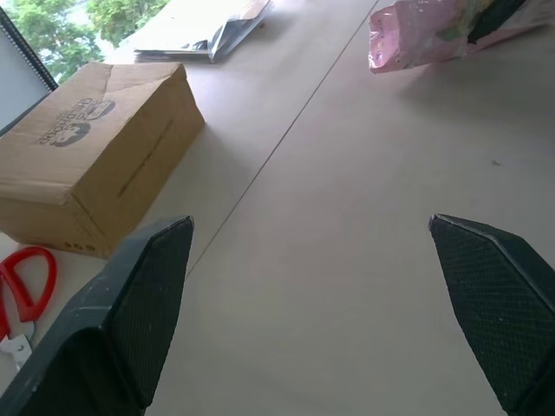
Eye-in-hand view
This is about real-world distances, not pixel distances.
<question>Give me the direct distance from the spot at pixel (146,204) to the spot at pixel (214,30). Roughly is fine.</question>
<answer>Roughly 13in in a straight line.</answer>
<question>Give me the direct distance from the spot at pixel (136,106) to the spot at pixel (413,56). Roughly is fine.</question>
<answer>Roughly 11in in a straight line.</answer>
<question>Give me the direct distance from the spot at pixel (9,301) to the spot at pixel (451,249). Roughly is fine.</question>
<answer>Roughly 14in in a straight line.</answer>
